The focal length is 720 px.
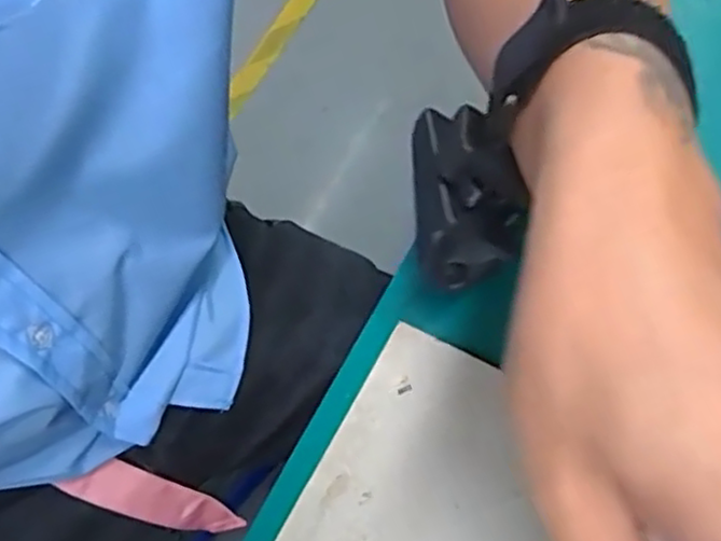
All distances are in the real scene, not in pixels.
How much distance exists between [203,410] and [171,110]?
212mm

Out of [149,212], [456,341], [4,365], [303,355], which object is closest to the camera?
[456,341]

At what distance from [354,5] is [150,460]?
91.5 centimetres

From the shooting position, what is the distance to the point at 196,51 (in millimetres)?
316

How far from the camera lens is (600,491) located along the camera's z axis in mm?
155

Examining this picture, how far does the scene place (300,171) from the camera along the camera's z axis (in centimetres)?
128.0

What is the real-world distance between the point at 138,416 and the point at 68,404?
66mm

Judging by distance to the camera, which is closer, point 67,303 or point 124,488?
point 67,303

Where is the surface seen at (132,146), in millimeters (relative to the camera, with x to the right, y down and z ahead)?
(-104, -55, 336)

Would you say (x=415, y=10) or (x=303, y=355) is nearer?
(x=303, y=355)

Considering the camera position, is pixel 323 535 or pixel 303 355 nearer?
pixel 323 535

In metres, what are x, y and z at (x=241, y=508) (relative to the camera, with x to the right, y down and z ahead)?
(-0.089, 0.178, 0.515)

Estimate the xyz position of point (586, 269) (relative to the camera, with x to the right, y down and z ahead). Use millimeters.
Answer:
(52, 0, 169)

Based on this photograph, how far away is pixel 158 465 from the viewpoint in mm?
452

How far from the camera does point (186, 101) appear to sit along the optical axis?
13.14 inches

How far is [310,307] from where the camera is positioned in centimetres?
49.3

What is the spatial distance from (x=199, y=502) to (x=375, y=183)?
0.805m

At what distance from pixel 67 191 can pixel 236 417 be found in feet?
0.672

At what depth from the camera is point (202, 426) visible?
467 mm

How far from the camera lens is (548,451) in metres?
0.163

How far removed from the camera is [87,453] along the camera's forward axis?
40.8 cm

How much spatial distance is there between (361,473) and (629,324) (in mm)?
134

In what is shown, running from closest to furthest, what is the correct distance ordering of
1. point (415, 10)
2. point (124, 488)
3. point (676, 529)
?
point (676, 529) → point (124, 488) → point (415, 10)
